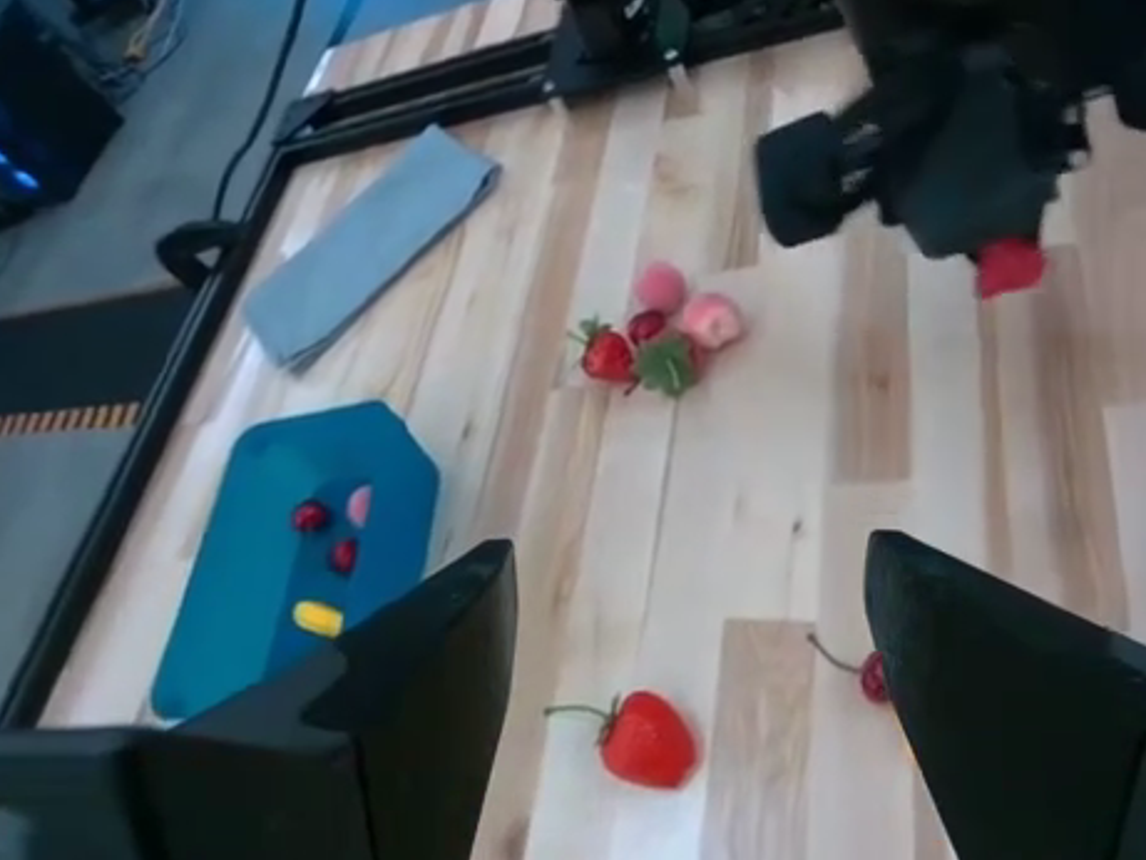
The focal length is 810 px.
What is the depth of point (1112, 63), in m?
0.24
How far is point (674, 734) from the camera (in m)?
0.37
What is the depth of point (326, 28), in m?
2.97
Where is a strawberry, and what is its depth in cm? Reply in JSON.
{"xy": [1010, 269], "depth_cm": 32.2}
